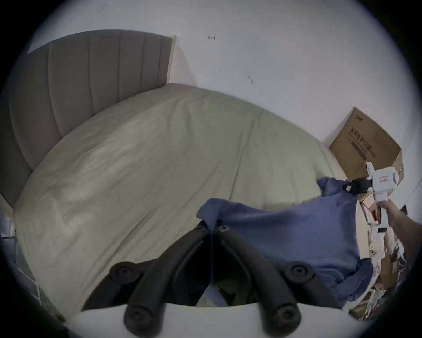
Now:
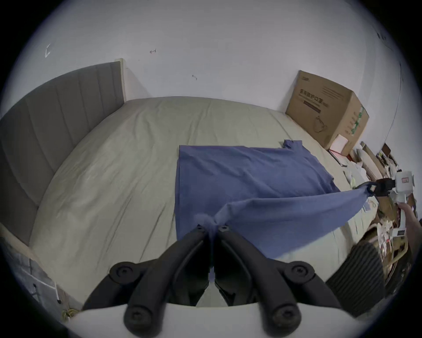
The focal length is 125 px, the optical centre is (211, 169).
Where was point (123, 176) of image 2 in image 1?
[137, 178]
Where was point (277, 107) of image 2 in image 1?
[323, 139]
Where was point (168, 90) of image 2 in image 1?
[217, 85]
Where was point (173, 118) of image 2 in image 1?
[221, 118]
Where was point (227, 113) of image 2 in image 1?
[279, 130]
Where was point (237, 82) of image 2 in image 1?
[293, 100]
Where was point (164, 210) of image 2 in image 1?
hidden
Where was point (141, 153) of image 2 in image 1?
[172, 151]
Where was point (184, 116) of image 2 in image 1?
[233, 118]
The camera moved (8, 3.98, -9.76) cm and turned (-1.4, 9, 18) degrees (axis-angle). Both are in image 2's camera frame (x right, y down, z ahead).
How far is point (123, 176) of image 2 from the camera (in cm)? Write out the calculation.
Match in image 1: (137, 178)
Lens distortion: too large to triangulate
Depth ~ 28.1 cm
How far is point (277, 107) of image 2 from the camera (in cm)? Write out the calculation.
Match in image 1: (323, 139)
Lens distortion: too large to triangulate
Depth ~ 102.7 cm
